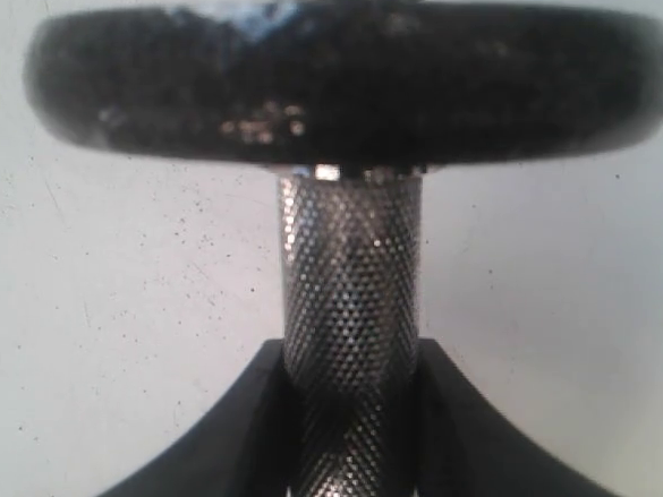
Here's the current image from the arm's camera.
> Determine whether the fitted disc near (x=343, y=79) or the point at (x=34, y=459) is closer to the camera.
fitted disc near (x=343, y=79)
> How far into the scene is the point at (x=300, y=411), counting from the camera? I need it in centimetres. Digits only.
9.6
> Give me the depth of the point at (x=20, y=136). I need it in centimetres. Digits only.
19.1
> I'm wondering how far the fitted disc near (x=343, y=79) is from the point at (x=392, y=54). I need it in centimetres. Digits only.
0.6
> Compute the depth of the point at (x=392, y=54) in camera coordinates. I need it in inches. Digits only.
2.3
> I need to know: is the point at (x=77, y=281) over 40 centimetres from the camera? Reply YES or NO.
NO
